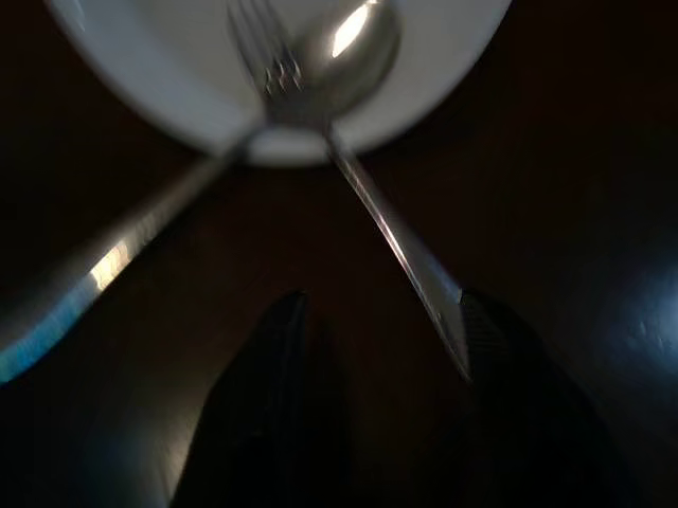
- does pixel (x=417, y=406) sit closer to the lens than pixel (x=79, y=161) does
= yes
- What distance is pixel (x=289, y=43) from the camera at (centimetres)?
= 14.0
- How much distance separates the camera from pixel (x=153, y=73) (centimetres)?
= 13.9
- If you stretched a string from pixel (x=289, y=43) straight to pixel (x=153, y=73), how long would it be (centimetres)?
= 4.5
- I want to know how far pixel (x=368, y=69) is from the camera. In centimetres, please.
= 13.8
